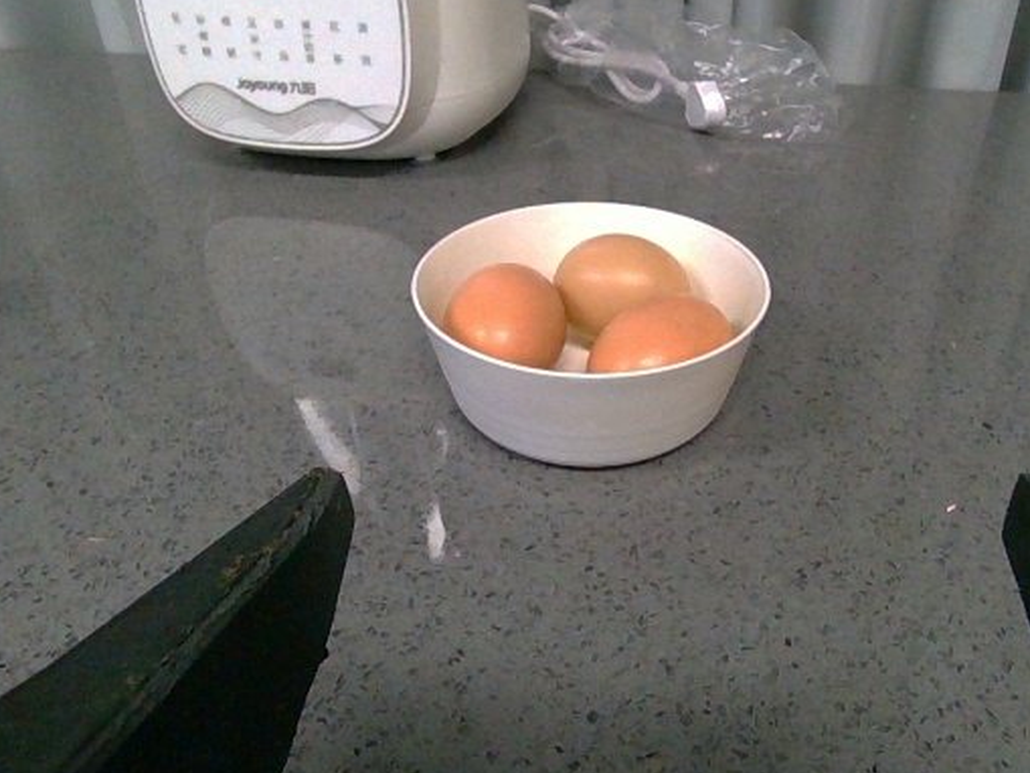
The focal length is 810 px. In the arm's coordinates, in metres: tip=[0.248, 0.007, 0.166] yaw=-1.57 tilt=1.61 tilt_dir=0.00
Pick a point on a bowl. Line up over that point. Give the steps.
Bowl: at (589, 393)
Where the gripper would land: below the image
Error right in the image: about -0.012 m
Error up in the image: about 0.112 m
Image right, in the arm's axes = (cos(yaw), sin(yaw)) = (cos(-1.57), sin(-1.57)) = (0.001, -1.000)
Image up, in the arm's axes = (-sin(yaw), cos(yaw)) = (1.000, 0.001)
Move = error right * image right + error up * image up = -0.012 * (0.001, -1.000) + 0.112 * (1.000, 0.001) = (0.112, 0.012) m
New position = tip + move = (0.248, 0.007) + (0.112, 0.012) = (0.360, 0.019) m
Length of the move = sqrt(0.112^2 + 0.012^2) = 0.113 m
Lined up already (within 0.02 m)? 0.113 >= 0.02, so no
